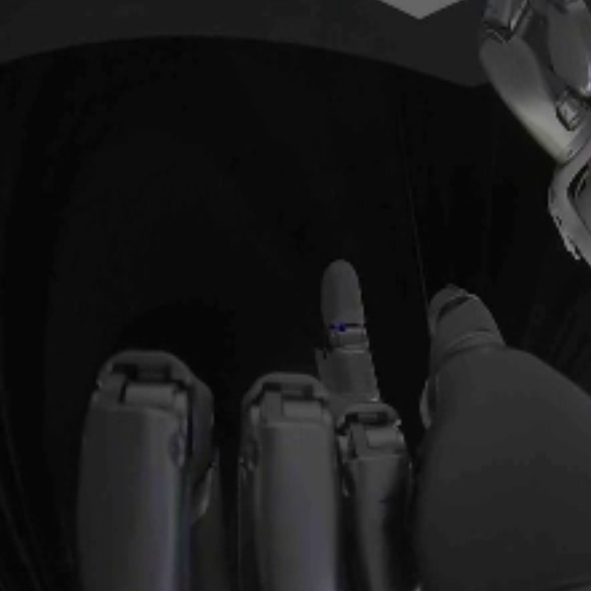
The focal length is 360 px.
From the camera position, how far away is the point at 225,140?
0.77 metres

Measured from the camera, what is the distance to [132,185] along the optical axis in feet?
2.42

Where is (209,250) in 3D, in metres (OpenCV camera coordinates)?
(-0.191, -0.081, 0.808)

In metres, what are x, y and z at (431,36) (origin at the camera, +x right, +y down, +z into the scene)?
(0.176, -0.315, 0.461)

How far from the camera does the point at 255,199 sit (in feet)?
2.65

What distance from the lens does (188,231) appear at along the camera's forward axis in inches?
31.03

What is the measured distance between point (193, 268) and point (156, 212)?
0.13m

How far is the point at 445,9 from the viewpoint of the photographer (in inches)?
15.02

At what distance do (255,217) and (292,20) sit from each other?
0.46 m

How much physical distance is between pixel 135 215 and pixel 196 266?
0.16 metres

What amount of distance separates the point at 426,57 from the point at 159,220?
0.58 m

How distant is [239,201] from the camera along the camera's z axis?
80.0cm

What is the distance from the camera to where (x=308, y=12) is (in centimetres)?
36.4

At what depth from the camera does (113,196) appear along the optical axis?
2.405 feet

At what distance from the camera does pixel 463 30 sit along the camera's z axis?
17.38 inches

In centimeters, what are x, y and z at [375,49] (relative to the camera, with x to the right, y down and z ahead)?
(10.0, -29.9, 49.3)
